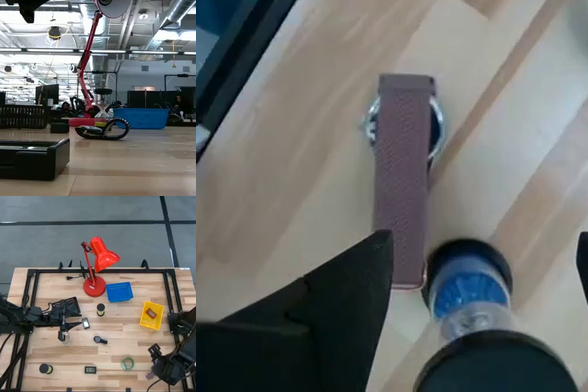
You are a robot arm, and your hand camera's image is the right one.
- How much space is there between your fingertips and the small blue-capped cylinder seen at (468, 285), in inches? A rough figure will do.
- ~2 in
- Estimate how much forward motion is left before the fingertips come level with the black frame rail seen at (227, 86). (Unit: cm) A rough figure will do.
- ~9 cm
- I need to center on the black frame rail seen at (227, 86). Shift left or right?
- left
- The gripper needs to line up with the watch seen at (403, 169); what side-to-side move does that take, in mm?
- left 31 mm
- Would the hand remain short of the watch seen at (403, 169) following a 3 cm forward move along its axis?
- yes
